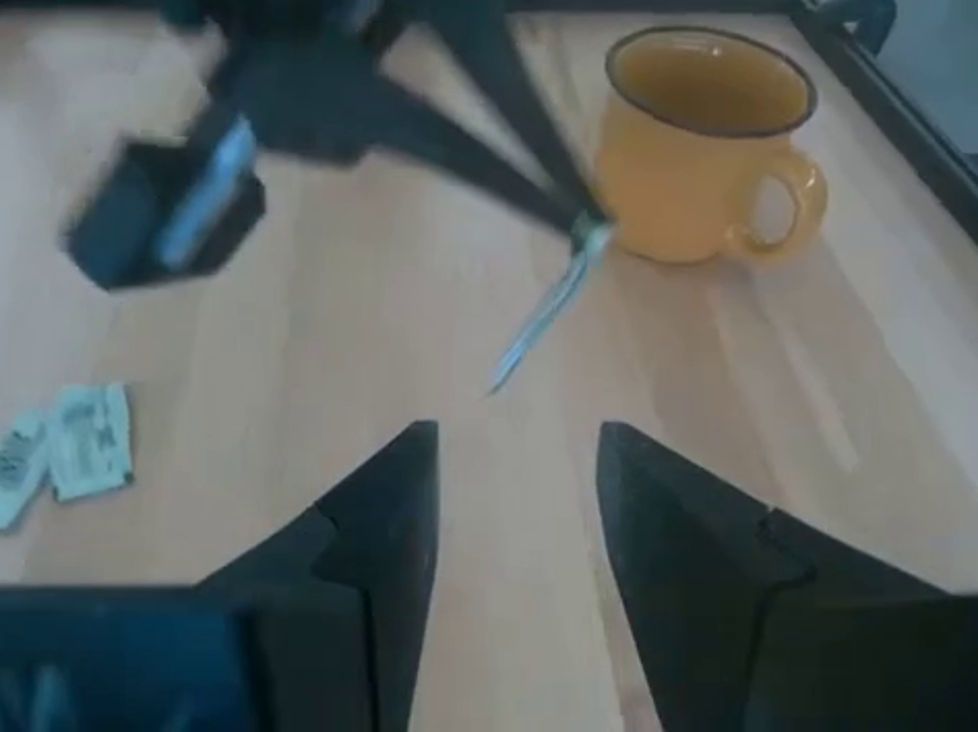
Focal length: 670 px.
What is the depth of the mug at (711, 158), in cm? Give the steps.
Real size ≈ 12.9 cm
Edge pixels: (711, 29), (711, 255)
Size in pixels = 255 − 29 = 226 px
Depth = focal length × real size ÷ size in pixels = 670 × 12.9 ÷ 226 = 38.2 cm
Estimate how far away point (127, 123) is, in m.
0.473
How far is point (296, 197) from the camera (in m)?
0.427
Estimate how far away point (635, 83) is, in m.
0.382
